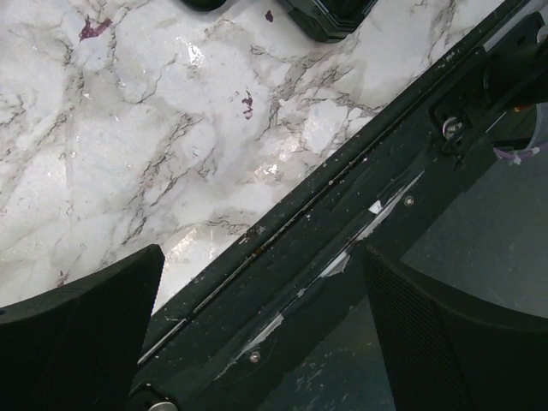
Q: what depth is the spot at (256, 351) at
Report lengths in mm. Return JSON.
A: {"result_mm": 344}
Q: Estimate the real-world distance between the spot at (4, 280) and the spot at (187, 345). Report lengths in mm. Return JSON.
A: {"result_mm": 161}
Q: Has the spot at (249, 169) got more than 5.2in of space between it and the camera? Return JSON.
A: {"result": true}
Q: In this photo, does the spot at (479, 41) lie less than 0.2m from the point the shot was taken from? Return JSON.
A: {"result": false}
